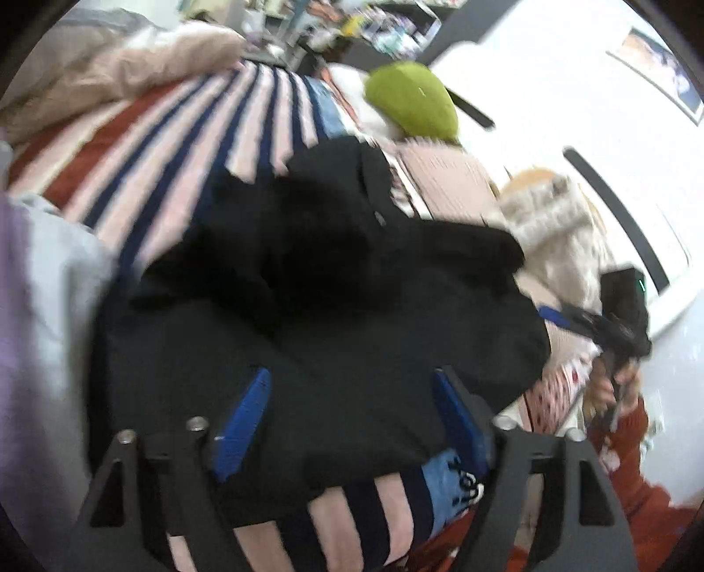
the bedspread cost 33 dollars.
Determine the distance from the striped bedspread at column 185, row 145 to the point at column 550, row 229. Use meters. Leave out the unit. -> 0.637
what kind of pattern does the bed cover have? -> stripes in several colours
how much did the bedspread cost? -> the bedspread cost 33 dollars.
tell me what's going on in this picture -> a gripper is held over a bed where a piece of dark clothing is spread out, while someone's hand holds a second gripper off to the right.
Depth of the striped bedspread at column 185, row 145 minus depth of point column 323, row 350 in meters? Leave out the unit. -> 0.087
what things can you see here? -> there's a black garment, a striped bedspread, several pillows, a green cushion, and a hand holding another gripper.
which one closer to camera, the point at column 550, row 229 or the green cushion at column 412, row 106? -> point at column 550, row 229
